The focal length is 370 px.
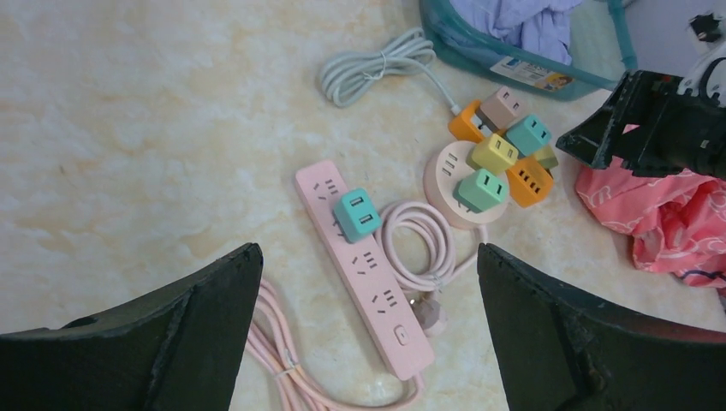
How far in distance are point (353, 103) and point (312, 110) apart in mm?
54

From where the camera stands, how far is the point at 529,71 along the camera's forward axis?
20.41 inches

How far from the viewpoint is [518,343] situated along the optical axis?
10.8cm

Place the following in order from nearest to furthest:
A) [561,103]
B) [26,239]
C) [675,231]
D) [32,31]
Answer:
1. [26,239]
2. [32,31]
3. [675,231]
4. [561,103]

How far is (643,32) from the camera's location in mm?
767

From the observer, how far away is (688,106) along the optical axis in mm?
337

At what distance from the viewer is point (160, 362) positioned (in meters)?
0.078

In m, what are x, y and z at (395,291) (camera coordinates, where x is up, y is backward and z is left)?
(-0.085, -0.366, -0.026)

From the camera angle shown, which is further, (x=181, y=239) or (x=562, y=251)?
(x=562, y=251)

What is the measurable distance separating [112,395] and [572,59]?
2.453 feet

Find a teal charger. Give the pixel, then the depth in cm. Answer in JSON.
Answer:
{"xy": [357, 214], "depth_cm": 32.9}

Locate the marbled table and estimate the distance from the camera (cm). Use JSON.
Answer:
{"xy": [128, 128], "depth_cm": 35.3}

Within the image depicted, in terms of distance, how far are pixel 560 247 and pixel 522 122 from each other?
187 mm

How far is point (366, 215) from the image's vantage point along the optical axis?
1.089 ft

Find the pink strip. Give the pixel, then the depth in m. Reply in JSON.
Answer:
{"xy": [364, 282], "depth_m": 0.360}

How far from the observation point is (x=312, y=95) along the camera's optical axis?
43.8cm

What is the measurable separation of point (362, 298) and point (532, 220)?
0.284 metres

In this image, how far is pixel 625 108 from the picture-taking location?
1.180 feet

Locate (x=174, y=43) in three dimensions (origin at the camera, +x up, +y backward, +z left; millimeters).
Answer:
(175, -396, 210)

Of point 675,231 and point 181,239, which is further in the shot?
point 675,231
